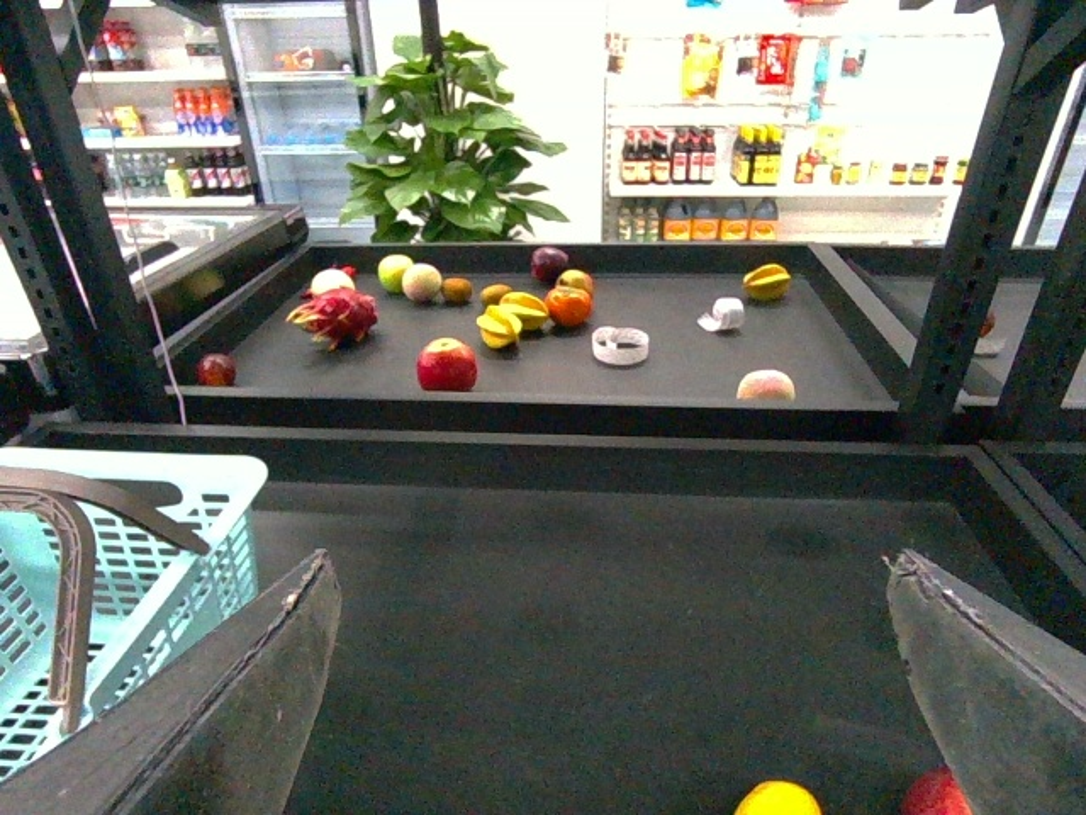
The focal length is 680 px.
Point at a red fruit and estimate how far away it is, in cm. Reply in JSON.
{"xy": [548, 262], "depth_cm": 143.4}
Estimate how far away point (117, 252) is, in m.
0.837
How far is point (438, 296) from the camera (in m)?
1.389
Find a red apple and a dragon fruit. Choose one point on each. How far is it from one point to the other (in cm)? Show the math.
Red apple: pixel (447, 365), depth: about 101.9 cm
Dragon fruit: pixel (336, 314), depth: about 115.9 cm
Difference across the image: about 23.2 cm
Depth difference = 115.9 - 101.9 = 14.0 cm
Distance = sqrt(difference across the image^2 + depth difference^2) = sqrt(23.2^2 + 14.0^2) = 27.1 cm
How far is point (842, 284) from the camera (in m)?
1.280
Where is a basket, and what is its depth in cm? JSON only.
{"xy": [163, 595], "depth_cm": 46.6}
